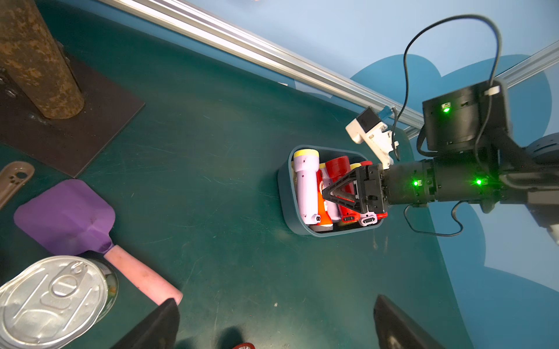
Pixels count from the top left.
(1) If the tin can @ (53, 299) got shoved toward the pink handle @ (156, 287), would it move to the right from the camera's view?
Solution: Yes
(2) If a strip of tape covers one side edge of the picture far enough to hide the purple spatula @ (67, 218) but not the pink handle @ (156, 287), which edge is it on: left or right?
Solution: Left
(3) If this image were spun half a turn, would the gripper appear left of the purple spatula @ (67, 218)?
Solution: Yes
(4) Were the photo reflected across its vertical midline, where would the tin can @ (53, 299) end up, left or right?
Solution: Right
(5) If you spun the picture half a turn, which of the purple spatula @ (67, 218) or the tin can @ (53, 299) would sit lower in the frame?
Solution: The purple spatula
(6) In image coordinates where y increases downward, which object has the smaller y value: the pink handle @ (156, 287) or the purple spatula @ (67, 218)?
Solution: The purple spatula
